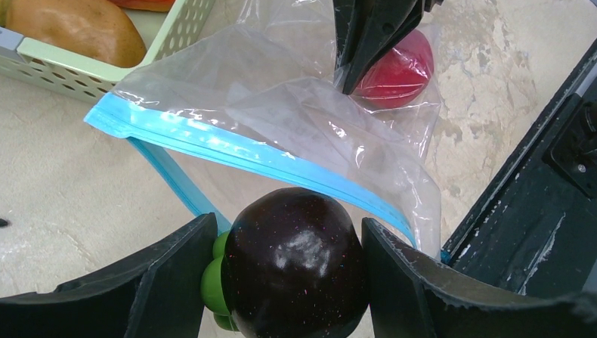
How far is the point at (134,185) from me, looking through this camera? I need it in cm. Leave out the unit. 25.0
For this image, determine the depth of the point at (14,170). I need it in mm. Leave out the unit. 234
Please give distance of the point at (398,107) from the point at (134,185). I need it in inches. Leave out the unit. 9.2
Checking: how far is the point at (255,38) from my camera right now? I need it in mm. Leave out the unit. 314
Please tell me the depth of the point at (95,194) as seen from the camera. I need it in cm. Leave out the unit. 24.2
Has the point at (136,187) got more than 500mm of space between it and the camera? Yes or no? no
